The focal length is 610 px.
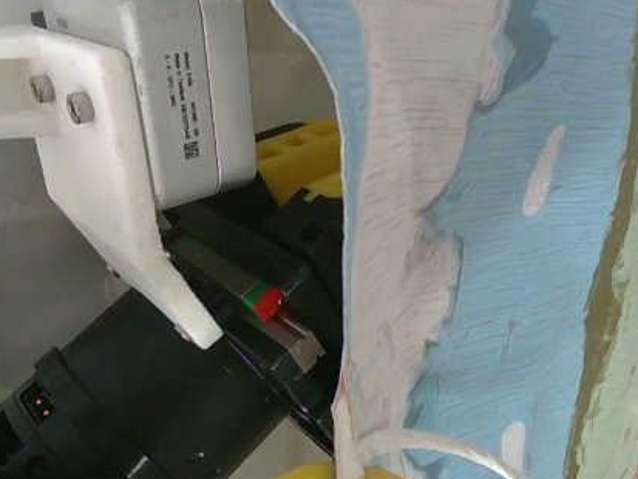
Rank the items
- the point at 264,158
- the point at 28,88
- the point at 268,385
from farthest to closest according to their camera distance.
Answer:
the point at 264,158, the point at 268,385, the point at 28,88

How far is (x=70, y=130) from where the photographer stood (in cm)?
12.9

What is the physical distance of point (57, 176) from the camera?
0.474 feet

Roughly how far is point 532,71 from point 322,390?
8.2 cm

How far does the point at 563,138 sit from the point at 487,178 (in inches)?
1.11

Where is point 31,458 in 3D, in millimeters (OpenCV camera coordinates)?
(-68, 52, 142)

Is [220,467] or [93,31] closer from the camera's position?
[93,31]

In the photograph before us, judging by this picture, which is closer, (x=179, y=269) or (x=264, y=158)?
(x=179, y=269)

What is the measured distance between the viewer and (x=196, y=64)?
0.399ft

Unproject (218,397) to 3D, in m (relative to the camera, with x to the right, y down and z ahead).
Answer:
(-0.024, 0.039, 0.147)

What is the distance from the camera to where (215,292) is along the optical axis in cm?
14.8

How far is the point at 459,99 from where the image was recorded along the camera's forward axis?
0.104 meters

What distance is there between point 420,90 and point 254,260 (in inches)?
2.65

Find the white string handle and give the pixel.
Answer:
(509, 473)

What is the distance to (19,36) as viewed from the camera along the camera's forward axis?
0.411 feet

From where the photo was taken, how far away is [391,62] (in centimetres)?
8.9

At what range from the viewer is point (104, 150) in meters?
0.120
